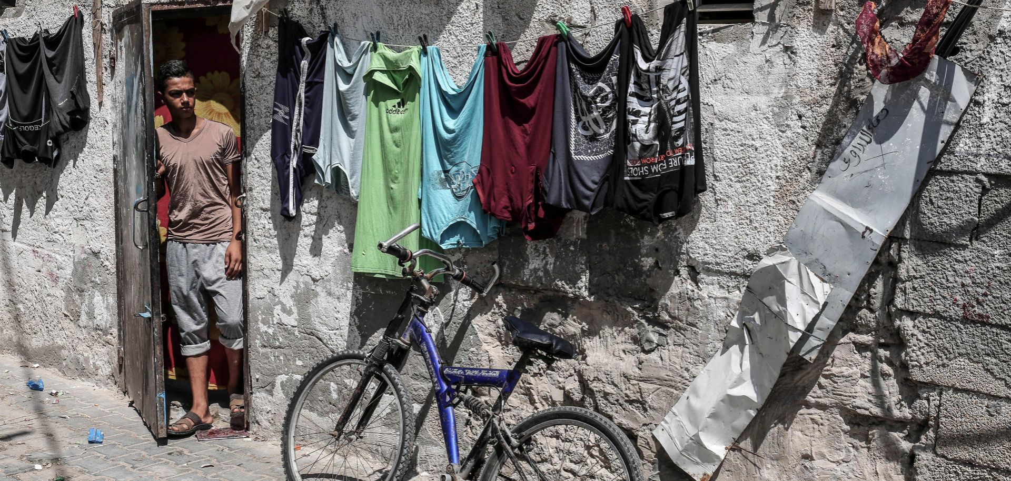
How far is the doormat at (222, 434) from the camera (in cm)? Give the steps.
Endpoints: (195, 435), (247, 431)
True size: about 32.4 cm
Size in the image = sqrt((247 - 195)^2 + (435 - 431)^2) = 52 px
Focal length: about 800 px
Depth = focal length * true size / size in the image = 800 * 32.4 / 52 = 498.5 cm
